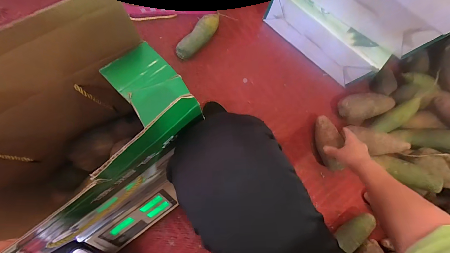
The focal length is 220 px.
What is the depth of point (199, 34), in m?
0.63
